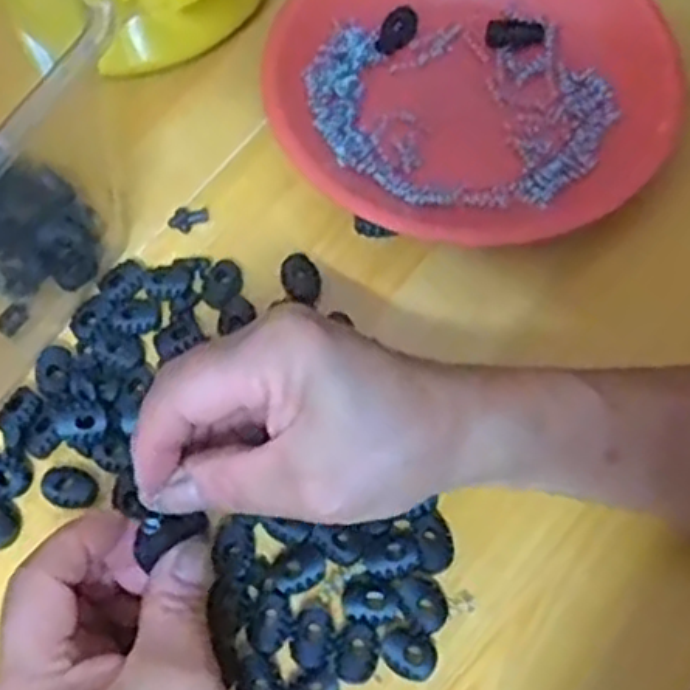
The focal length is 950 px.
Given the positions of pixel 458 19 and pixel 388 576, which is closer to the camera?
pixel 388 576

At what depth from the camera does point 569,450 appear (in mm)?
320

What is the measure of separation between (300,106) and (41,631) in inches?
10.77

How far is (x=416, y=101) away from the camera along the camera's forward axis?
47.7 cm

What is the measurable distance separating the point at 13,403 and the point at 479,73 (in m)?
0.28

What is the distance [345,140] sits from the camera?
46.2cm

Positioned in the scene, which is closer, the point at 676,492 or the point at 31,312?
the point at 676,492

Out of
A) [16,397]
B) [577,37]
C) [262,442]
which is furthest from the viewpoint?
[577,37]

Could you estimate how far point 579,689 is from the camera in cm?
39.0

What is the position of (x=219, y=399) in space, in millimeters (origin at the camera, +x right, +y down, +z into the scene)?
(-39, 17, 296)

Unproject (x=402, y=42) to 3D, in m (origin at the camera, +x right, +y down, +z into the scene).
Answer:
(0.030, -0.159, 0.499)

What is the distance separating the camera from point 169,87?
19.22 inches

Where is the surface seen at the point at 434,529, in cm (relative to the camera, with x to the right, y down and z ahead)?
(3.6, 7.4, 38.4)

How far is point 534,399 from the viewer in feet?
1.03

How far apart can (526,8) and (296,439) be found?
31.3cm

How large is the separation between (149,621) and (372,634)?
0.322ft

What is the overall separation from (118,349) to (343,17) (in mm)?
212

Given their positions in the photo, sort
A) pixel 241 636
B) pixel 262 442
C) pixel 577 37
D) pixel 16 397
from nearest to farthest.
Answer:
pixel 262 442
pixel 241 636
pixel 16 397
pixel 577 37

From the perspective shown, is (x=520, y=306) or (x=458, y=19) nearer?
(x=520, y=306)

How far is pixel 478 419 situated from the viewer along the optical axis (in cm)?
30.8

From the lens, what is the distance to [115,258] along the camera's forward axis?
44.8cm

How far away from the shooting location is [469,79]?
19.03 inches

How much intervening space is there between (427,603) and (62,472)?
0.16 meters
